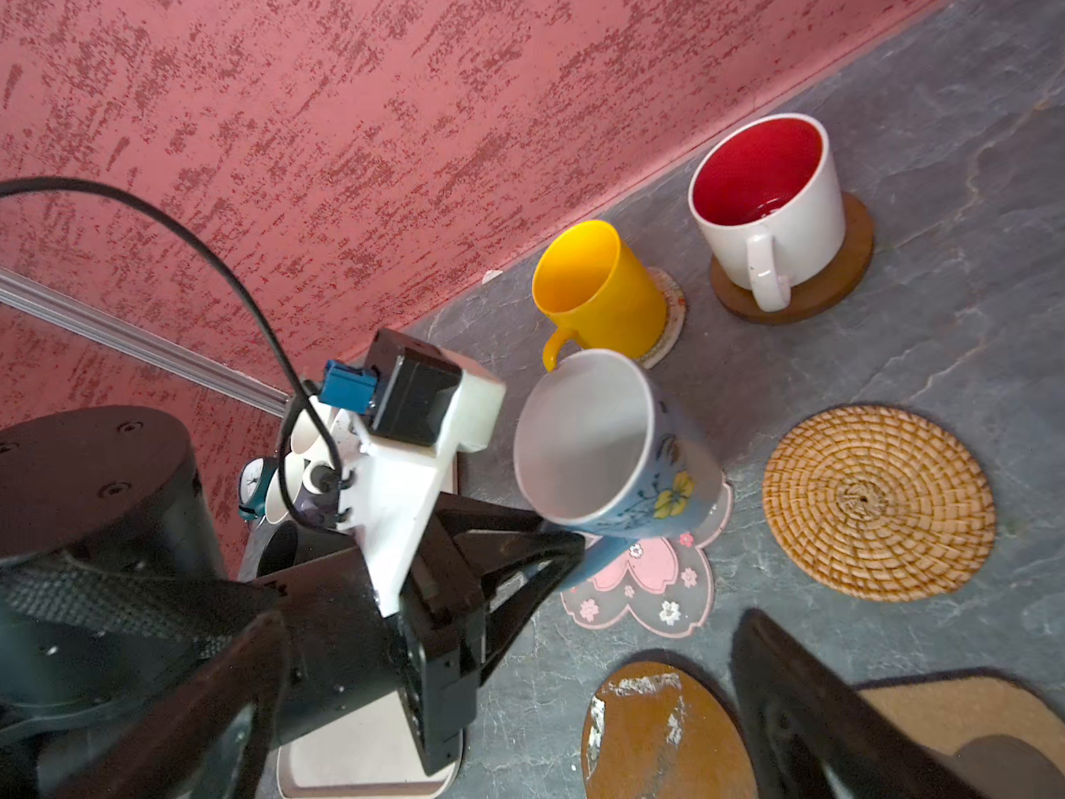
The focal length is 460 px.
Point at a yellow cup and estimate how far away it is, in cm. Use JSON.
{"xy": [621, 296], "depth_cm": 34.4}
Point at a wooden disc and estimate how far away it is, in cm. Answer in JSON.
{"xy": [846, 275], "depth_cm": 31.5}
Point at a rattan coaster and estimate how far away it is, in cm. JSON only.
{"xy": [878, 503], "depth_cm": 26.2}
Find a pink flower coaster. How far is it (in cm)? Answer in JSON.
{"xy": [648, 591], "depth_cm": 32.7}
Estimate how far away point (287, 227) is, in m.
0.588
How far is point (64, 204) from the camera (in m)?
0.567
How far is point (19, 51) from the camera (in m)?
0.421
